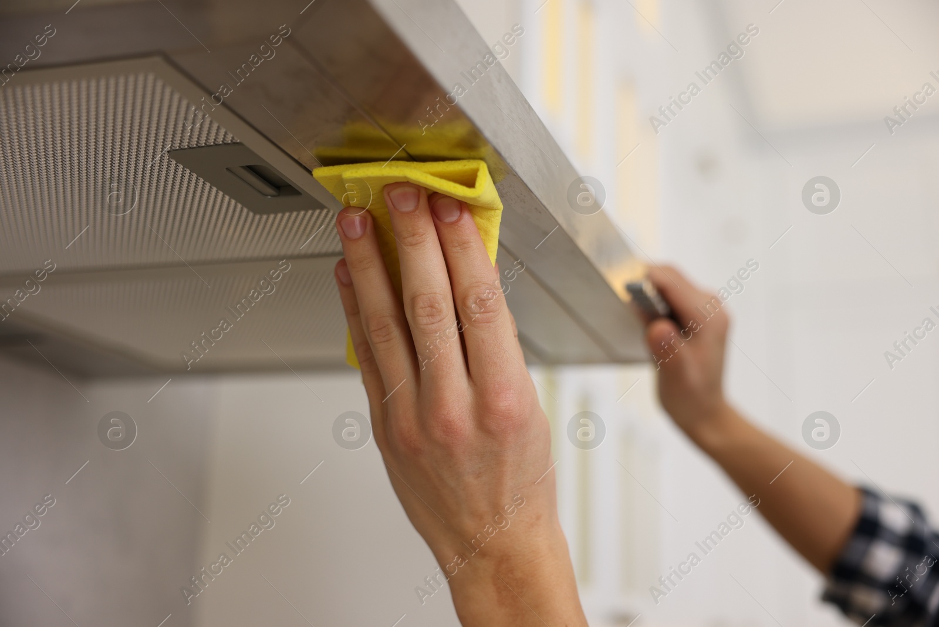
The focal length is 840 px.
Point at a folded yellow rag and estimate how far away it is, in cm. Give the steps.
Location: (424, 175)
Opposite edges: (330, 193), (497, 193)
Size in pixels = 497 - 330 = 167 px
Real size ≈ 7.0 cm
Distance = focal length · real size / size in pixels = 840 · 7.0 / 167 = 35.2 cm
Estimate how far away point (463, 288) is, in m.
0.389
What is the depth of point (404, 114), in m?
0.323
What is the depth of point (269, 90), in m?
0.313
